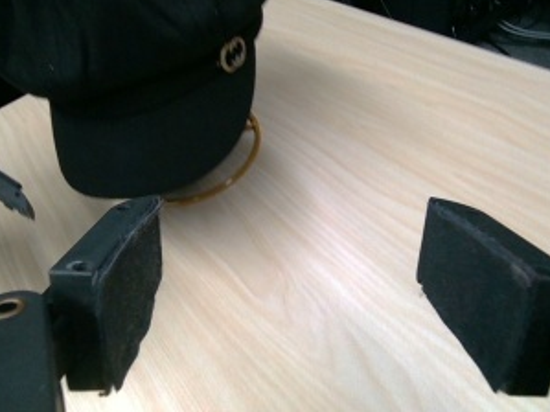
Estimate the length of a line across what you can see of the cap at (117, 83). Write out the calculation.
Physical span ≈ 15.8 cm
Edges: (11, 83), (252, 83)
Apparent span = 252 − 11 = 241 px
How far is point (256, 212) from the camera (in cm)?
34.9
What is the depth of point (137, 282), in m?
0.08
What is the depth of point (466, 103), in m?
0.39
